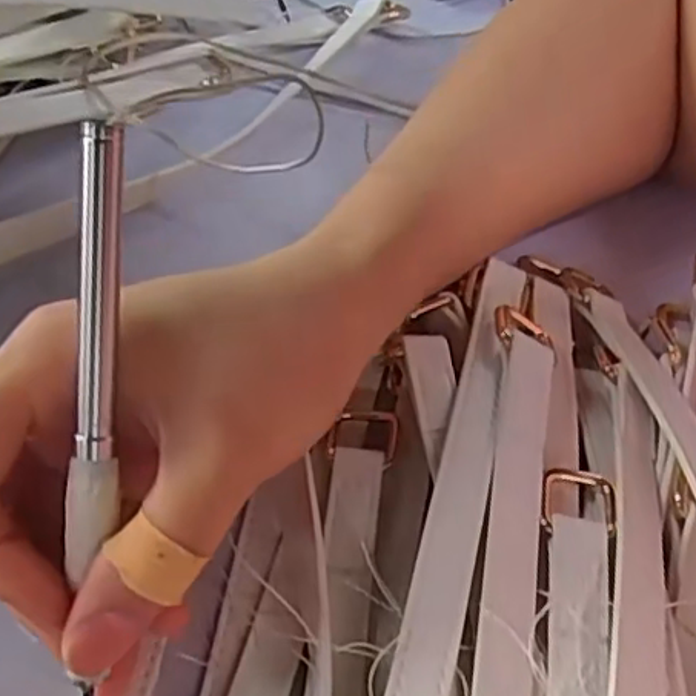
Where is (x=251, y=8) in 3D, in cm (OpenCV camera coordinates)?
(-4.5, -15.7, 41.0)

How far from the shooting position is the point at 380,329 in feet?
0.796

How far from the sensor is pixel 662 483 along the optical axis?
0.847ft

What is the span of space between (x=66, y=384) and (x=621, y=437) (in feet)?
0.524

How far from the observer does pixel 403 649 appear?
20.6 cm

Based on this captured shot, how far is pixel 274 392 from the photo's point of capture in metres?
0.206

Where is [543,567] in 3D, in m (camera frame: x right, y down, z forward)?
(0.052, 0.059, 0.228)

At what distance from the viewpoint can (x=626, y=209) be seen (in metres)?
0.349

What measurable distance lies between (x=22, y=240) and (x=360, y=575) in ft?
0.545

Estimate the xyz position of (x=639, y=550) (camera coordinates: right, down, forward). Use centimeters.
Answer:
(7.9, 5.5, 23.2)

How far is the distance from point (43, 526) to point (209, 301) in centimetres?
7.4

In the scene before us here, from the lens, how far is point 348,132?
384 millimetres

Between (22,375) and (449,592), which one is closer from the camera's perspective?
(22,375)

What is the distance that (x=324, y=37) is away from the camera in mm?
414

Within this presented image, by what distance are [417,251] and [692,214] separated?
0.154 m

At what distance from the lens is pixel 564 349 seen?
11.54 inches

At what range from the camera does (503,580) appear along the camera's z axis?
22.2 cm

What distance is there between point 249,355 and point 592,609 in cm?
10.8

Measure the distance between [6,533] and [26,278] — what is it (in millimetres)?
136
